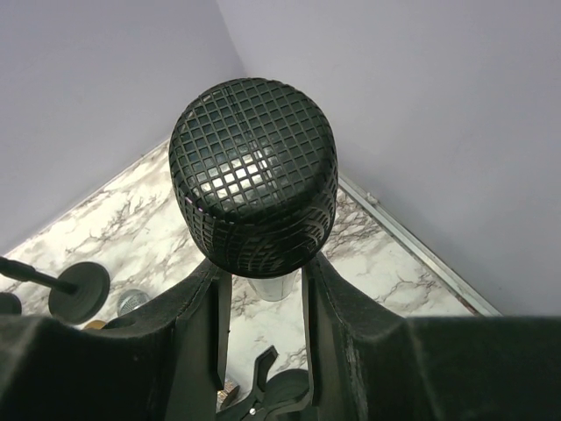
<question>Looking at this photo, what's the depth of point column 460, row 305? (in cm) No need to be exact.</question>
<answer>46 cm</answer>
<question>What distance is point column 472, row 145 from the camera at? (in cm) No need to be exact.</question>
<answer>33 cm</answer>
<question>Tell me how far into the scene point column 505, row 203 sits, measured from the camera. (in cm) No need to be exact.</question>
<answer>34 cm</answer>
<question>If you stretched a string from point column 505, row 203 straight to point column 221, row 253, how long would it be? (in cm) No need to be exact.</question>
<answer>35 cm</answer>
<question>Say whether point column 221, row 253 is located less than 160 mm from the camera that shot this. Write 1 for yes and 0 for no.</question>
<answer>1</answer>
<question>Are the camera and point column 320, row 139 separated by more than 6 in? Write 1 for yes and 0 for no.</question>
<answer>0</answer>
